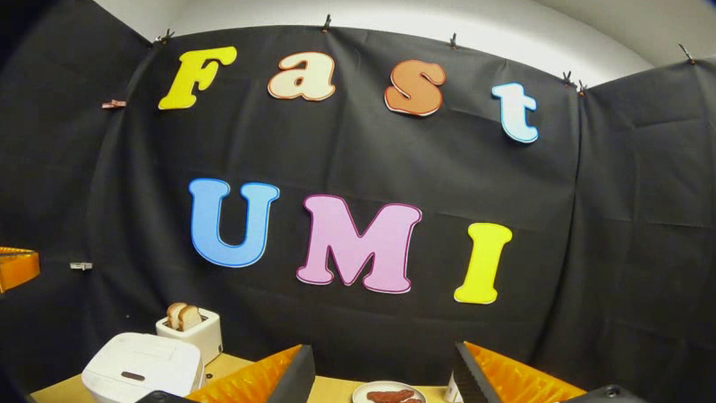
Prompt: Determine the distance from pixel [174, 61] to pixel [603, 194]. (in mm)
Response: 1680 millimetres.

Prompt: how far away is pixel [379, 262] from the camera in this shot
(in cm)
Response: 84.4 centimetres.

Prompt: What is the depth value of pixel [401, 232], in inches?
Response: 33.5 inches.

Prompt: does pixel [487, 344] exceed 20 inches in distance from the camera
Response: Yes.

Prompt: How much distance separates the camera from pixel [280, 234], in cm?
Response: 86.1 centimetres.

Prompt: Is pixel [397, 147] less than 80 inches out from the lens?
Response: Yes.

